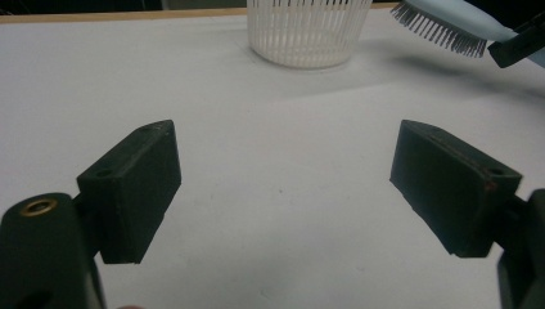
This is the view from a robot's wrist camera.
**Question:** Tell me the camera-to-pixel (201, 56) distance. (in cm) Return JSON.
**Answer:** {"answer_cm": 30.0}

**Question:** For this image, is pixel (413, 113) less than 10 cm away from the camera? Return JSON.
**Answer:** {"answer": false}

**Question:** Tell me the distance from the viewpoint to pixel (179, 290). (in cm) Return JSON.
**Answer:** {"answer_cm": 12.3}

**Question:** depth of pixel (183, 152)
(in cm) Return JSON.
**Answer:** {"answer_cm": 18.8}

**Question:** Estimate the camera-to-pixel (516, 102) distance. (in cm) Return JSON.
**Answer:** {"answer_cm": 31.1}

